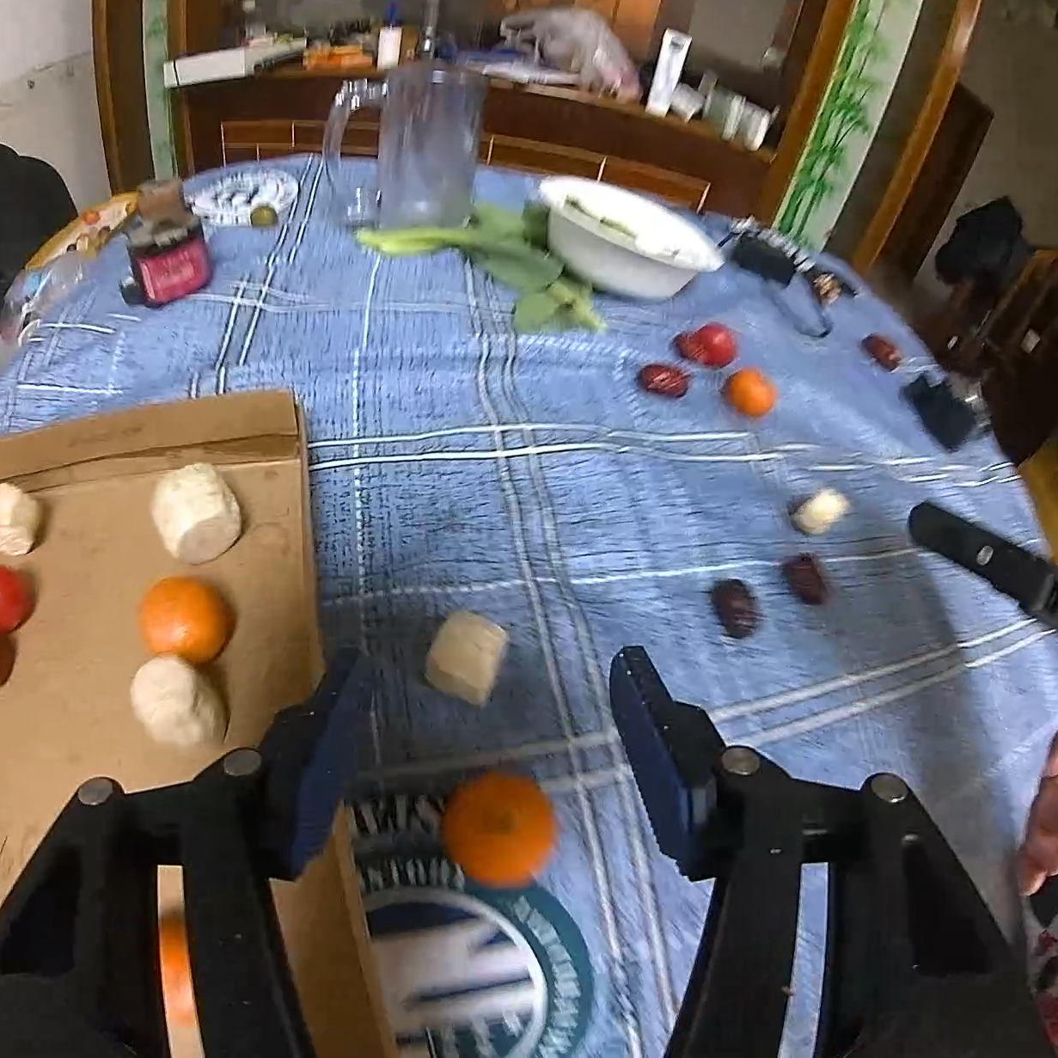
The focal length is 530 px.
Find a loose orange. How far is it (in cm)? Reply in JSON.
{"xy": [499, 828], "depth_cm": 13.5}
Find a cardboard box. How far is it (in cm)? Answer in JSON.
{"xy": [91, 706], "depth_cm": 15.0}
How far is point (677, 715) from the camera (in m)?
0.087
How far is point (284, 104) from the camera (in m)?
0.707
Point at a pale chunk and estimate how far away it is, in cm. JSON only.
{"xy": [467, 657], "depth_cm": 17.0}
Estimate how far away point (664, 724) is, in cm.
8.5
